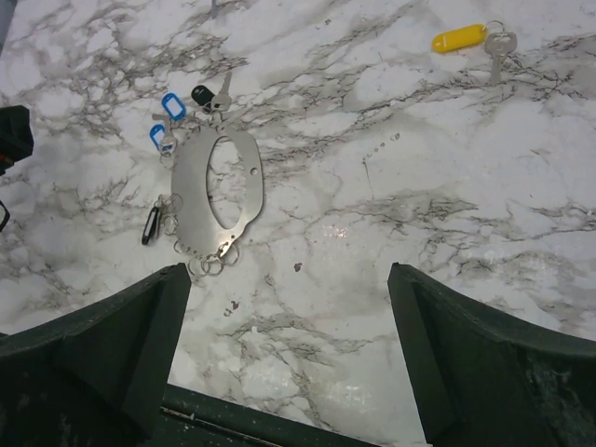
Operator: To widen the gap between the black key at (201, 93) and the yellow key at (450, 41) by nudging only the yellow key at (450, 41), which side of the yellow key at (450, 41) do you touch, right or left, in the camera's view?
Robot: left
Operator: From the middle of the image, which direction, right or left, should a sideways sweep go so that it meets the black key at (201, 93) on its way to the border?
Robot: left
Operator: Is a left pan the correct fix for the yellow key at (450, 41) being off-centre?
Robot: no
